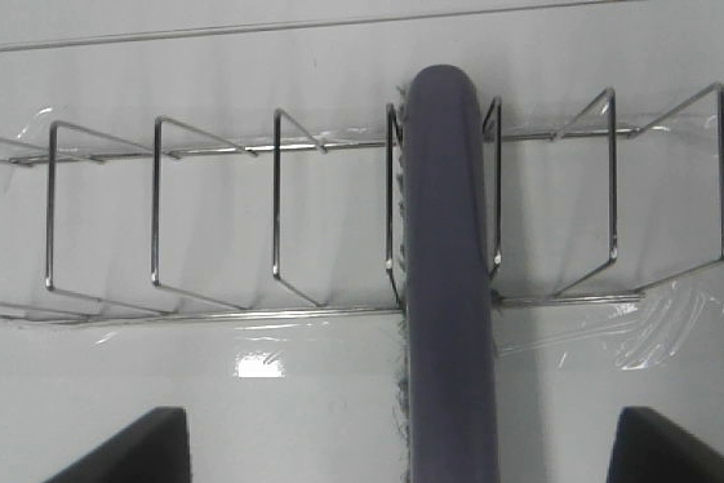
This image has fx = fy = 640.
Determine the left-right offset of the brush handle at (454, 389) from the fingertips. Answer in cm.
2.1 cm to the right
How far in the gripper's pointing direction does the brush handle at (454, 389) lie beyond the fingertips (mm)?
94 mm
